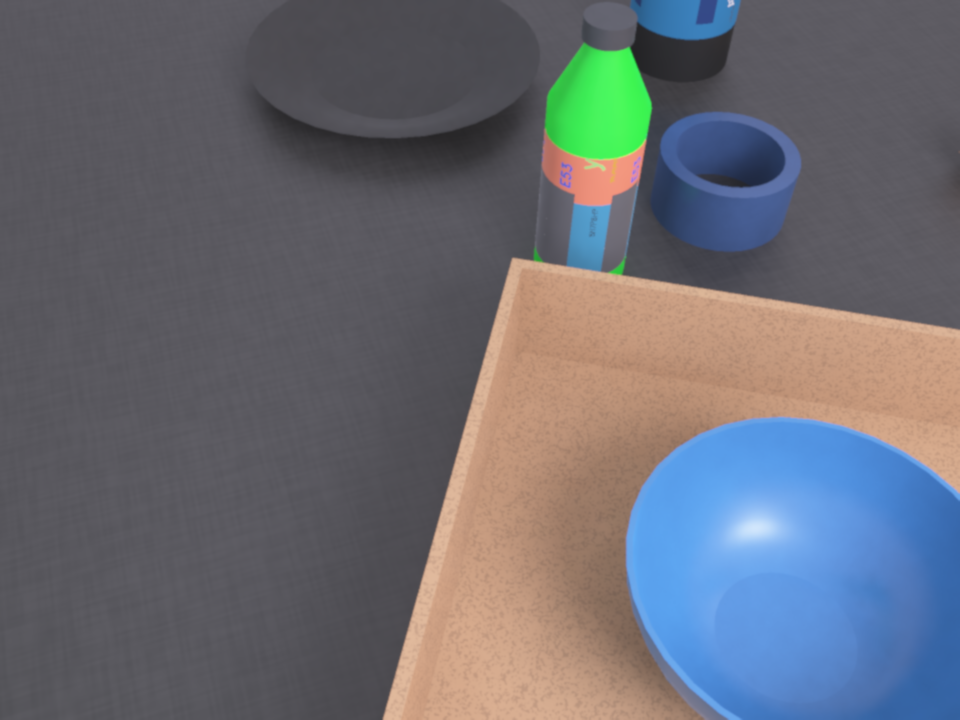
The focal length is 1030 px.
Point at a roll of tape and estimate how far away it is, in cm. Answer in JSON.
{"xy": [728, 156], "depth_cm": 76.6}
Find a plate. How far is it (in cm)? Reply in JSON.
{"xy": [392, 63], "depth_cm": 86.2}
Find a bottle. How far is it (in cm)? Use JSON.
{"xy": [593, 148], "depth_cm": 60.3}
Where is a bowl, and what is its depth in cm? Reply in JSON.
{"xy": [799, 575], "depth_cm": 54.4}
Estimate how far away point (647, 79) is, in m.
0.862
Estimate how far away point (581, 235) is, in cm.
65.3
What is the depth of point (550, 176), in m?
0.636
